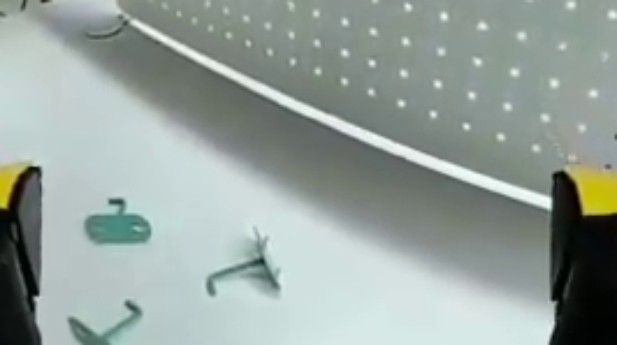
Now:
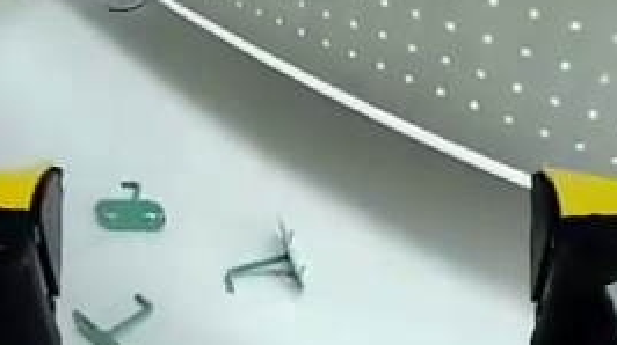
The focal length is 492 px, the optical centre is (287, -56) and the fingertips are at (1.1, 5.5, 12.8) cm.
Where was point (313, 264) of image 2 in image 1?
[287, 267]
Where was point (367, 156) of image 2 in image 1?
[336, 166]
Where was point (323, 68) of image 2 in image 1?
[291, 85]
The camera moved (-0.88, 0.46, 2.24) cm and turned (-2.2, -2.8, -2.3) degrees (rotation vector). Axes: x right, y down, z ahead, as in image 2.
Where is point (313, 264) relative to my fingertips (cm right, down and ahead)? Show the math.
Match in image 1: (287, 267)
Lens distortion: too large to triangulate
Estimated depth ≈ 23.6 cm
Right of the camera ≈ 1.4 cm
Down from the camera ≈ 18.2 cm
Offset = (right, down, depth) - fingertips = (1.4, 18.2, 23.6) - (1.1, 5.5, 12.8) = (0.3, 12.7, 10.8) cm
Is that point where the fingertips would close? no
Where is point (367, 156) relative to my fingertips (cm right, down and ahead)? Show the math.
Match in image 1: (336, 166)
Lens distortion: too large to triangulate
Estimated depth ≈ 32.1 cm
Right of the camera ≈ 5.7 cm
Down from the camera ≈ 15.0 cm
Offset = (right, down, depth) - fingertips = (5.7, 15.0, 32.1) - (1.1, 5.5, 12.8) = (4.6, 9.5, 19.3) cm
Is that point where the fingertips would close? no
